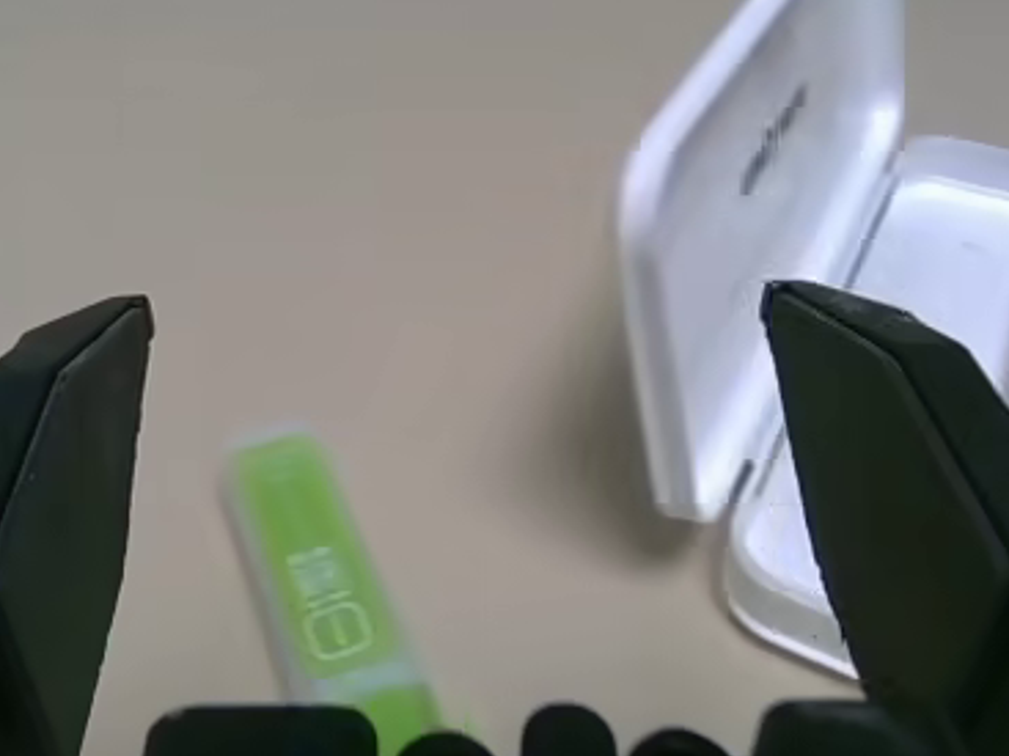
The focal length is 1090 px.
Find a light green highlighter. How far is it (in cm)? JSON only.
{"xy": [342, 652], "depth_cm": 21.5}
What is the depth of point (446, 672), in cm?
21.4
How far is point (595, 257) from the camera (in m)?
0.32
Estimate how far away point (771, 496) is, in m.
0.24
